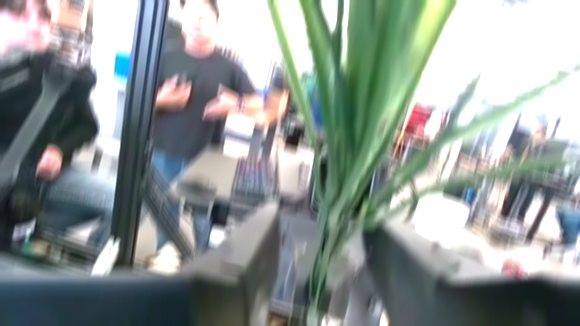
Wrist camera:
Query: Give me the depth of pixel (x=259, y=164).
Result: Roughly 50.5 inches.
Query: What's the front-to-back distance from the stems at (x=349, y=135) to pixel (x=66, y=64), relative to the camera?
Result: Roughly 18.2 inches.
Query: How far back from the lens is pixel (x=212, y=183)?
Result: Its depth is about 39.9 inches.
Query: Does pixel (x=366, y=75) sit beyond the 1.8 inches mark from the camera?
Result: Yep.
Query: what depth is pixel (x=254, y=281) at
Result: Around 2.9 inches.
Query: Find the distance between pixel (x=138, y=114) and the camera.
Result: Roughly 18.4 inches.
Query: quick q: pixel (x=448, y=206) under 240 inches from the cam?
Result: Yep.
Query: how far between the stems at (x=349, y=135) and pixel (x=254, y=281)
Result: I get 2.0 inches.
